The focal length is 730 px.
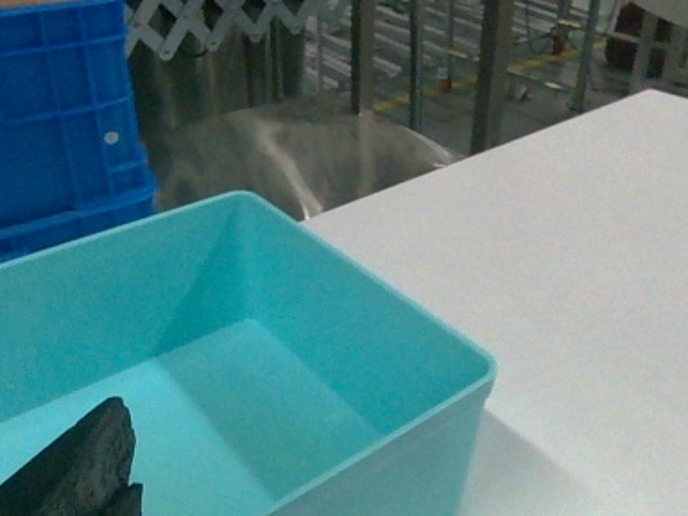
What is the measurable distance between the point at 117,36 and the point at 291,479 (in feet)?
1.138

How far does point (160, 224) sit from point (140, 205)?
15.8 centimetres

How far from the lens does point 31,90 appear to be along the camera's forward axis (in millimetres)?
528

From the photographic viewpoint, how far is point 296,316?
0.472 meters

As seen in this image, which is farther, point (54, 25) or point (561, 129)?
point (561, 129)

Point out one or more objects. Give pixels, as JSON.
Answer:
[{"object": "blue box", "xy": [318, 316]}]

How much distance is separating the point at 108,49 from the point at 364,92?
42.48 inches

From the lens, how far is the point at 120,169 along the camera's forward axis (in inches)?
23.24

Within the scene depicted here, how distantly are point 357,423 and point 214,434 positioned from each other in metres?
0.085

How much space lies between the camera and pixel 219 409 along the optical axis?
45.1 cm

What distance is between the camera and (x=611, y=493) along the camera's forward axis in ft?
1.262

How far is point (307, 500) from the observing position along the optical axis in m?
0.270

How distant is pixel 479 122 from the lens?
130.0cm

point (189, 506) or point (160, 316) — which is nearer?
point (189, 506)

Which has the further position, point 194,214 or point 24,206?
point 24,206

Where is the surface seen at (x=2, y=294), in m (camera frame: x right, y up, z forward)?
(-0.193, -0.021, 0.419)

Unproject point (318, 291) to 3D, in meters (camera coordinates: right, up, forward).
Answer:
(-0.015, -0.020, 0.440)

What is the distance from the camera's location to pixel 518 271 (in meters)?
0.587
